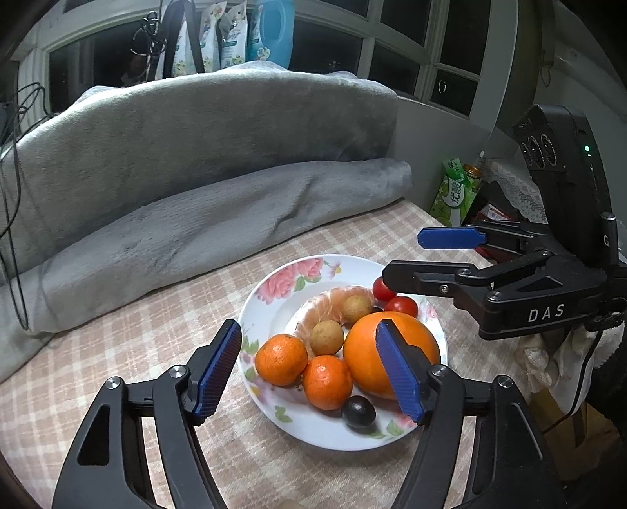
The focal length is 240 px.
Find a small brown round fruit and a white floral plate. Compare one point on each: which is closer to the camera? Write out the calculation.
Small brown round fruit: at (327, 334), depth ≈ 16.8 cm
White floral plate: at (286, 289), depth ≈ 21.6 cm
Depths: 16.8 < 21.6
Closer to the camera: small brown round fruit
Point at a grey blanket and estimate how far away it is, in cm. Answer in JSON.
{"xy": [151, 186], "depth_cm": 20.2}
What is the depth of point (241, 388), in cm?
17.0
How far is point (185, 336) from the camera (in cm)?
19.2
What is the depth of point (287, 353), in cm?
14.4
